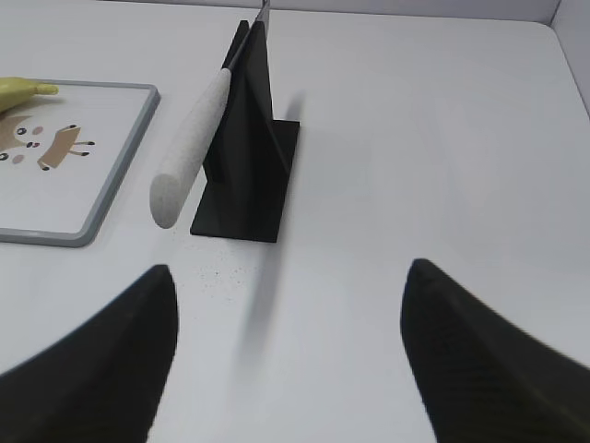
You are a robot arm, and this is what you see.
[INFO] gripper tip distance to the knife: 16.4 centimeters
